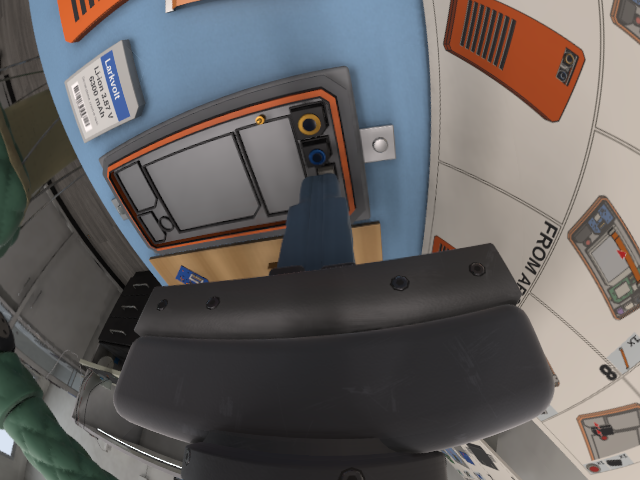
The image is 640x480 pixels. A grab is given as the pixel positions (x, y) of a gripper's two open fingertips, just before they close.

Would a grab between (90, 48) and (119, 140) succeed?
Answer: Yes

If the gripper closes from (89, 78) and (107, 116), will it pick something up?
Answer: No

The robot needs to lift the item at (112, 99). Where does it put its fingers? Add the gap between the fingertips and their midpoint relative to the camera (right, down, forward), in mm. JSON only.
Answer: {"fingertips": [[93, 49], [121, 136]], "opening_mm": 75, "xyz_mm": [-155, -107, 119]}

